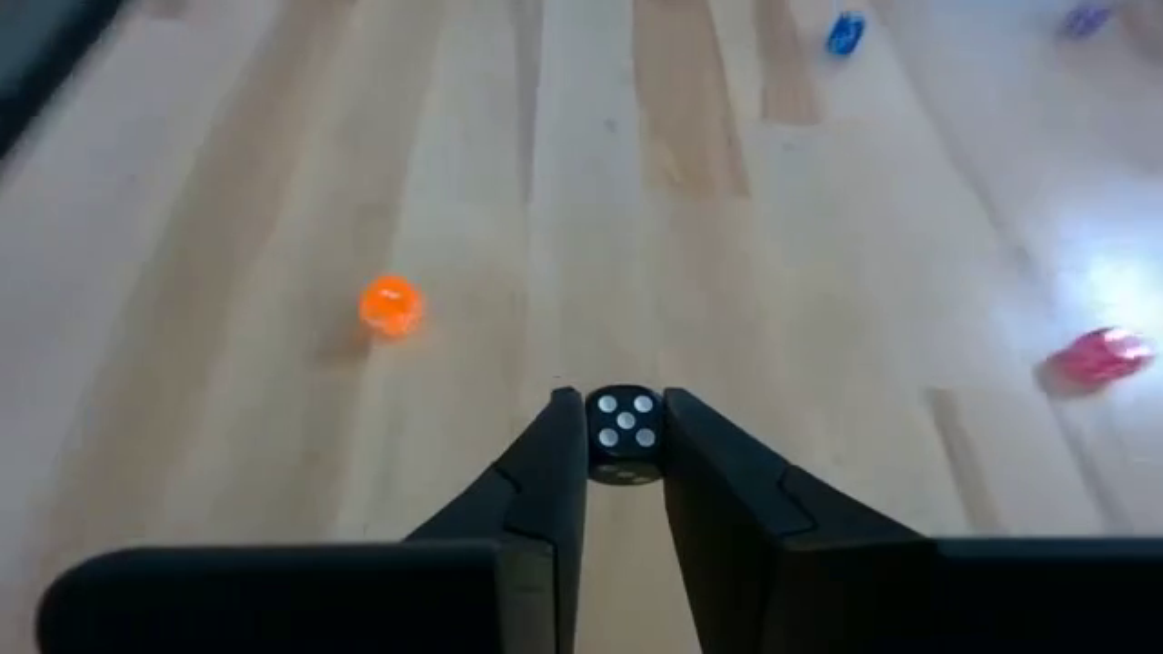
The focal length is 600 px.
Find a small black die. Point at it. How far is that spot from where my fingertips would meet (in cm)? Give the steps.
Where the fingertips would meet: pixel (636, 424), depth ≈ 10.9 cm
Small black die: pixel (624, 407), depth ≈ 10.7 cm
Forward = object depth − fingertip depth = 10.7 − 10.9 = -0.2 cm
Right of the fingertips ≈ -0.2 cm
Down from the fingertips ≈ -0.3 cm
Straight-line distance = √(forward² + right² + down²) = √((-0.2)² + (-0.2)² + (-0.3)²) = 0.4 cm
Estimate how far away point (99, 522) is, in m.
0.15
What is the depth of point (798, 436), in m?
0.18
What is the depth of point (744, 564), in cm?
6.6
